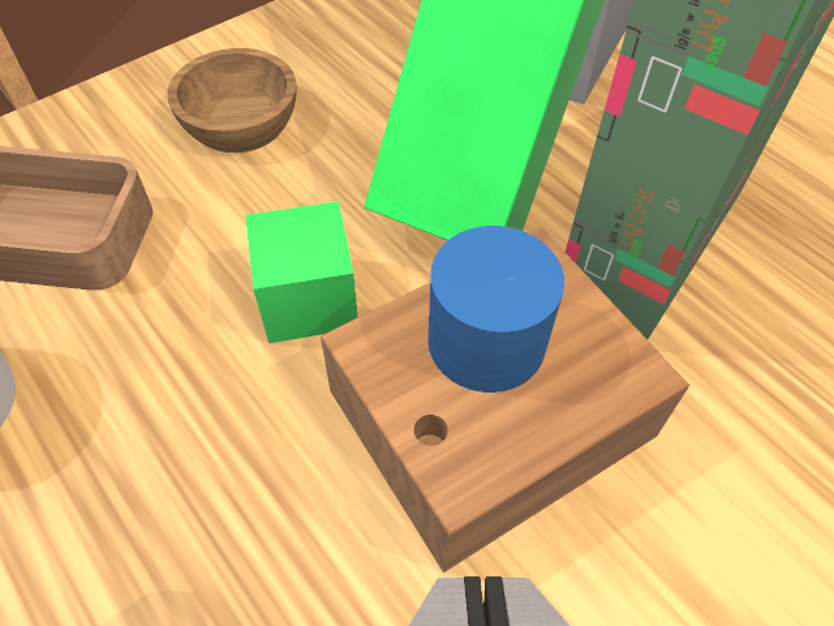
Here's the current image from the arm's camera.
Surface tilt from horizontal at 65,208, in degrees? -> 0
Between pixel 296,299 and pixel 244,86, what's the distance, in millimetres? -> 144
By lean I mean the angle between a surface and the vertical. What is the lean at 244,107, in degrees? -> 90
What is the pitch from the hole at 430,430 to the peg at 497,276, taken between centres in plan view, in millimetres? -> 35
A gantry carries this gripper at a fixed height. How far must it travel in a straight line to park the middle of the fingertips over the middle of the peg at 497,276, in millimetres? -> 96
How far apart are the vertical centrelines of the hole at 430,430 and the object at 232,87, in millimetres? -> 191
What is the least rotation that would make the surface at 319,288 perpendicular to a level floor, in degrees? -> 0
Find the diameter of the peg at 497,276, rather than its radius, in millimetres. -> 37
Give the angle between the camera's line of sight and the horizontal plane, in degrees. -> 55
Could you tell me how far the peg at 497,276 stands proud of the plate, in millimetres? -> 33
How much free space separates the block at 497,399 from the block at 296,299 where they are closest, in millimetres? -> 18
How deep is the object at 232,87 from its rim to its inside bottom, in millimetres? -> 17
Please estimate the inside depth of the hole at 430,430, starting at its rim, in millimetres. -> 13
